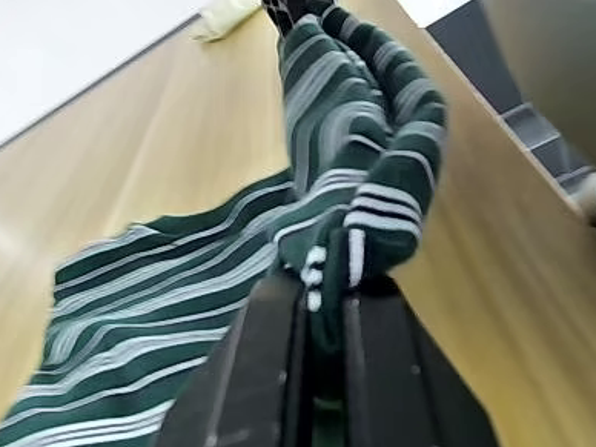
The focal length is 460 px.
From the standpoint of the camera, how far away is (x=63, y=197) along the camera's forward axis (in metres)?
0.510

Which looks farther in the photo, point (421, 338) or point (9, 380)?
point (9, 380)

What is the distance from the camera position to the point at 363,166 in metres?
0.103

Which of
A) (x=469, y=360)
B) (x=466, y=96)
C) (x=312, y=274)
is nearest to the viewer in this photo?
(x=312, y=274)

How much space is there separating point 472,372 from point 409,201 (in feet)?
0.340

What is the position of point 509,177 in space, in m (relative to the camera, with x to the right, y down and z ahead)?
(0.098, -0.021, 0.211)

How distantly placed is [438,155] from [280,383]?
2.49 inches

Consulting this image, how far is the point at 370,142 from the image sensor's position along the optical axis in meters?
0.107

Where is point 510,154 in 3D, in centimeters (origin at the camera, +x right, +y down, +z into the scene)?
(10.3, -3.3, 21.9)

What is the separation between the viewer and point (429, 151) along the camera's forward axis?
3.92 inches

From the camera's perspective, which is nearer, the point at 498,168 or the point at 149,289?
the point at 498,168

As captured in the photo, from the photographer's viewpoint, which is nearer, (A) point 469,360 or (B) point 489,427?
(B) point 489,427

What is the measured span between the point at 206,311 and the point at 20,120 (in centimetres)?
77.6

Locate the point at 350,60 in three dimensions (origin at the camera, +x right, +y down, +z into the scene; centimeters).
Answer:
(1.7, -5.2, 14.7)

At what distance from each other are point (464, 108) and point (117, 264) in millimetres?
244

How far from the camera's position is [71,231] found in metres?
0.435

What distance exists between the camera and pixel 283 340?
69 mm

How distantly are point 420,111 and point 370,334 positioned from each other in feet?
0.226

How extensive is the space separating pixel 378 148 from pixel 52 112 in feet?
2.863

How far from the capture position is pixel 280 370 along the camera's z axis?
0.212ft

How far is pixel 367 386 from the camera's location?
6.1 centimetres

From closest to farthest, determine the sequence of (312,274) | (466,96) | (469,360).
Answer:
(312,274), (469,360), (466,96)

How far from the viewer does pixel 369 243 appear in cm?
7.9
